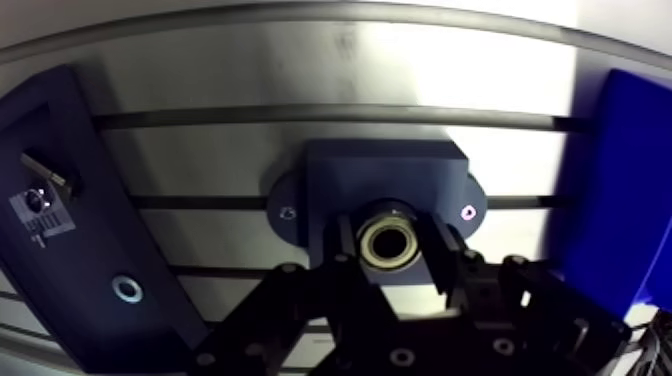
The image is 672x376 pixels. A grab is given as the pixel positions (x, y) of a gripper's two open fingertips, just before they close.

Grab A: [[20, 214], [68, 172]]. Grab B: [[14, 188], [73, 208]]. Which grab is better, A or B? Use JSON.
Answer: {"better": "B", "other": "blocked"}

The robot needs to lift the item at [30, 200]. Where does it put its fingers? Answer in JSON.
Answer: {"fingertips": [[8, 170], [79, 220]]}

